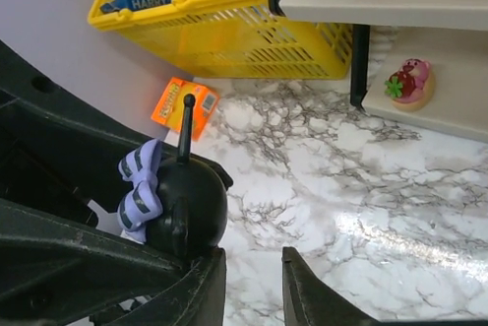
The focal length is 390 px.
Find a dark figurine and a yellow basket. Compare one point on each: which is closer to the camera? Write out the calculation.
Dark figurine: at (173, 211), depth ≈ 12.0 cm
Yellow basket: at (219, 32), depth ≈ 56.9 cm
Comparison: 12.0 < 56.9
Closer to the camera: dark figurine
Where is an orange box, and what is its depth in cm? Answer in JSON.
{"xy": [169, 109], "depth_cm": 80.7}
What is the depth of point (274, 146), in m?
0.655
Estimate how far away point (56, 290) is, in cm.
15.0
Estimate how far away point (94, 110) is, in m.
0.151
